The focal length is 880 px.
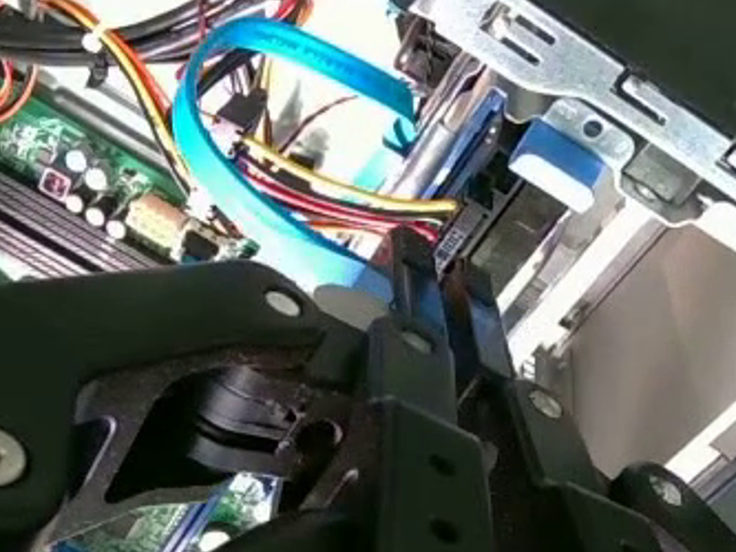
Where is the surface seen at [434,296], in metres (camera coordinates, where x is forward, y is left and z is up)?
(0.141, -0.011, -0.004)

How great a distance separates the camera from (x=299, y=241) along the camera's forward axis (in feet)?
0.507

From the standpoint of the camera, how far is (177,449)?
0.352 ft

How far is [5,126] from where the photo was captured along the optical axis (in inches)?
13.80

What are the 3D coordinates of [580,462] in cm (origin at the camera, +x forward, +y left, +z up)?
(11.6, -2.9, -2.5)

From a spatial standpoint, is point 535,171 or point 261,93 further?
point 261,93

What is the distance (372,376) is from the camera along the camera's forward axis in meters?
0.109

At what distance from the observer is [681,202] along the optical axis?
6.72 inches

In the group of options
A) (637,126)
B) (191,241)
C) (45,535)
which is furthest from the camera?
(191,241)

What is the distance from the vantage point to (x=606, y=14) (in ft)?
0.456

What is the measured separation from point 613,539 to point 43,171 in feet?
1.033

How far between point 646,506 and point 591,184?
0.071 metres

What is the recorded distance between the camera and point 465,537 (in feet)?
0.267

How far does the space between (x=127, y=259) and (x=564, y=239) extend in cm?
22.7

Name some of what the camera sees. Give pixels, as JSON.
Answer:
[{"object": "flat blue ribbon cable", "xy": [323, 58]}]

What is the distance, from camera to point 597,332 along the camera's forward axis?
34.0cm

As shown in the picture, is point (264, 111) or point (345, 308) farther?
point (264, 111)

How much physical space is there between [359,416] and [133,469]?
0.028 metres
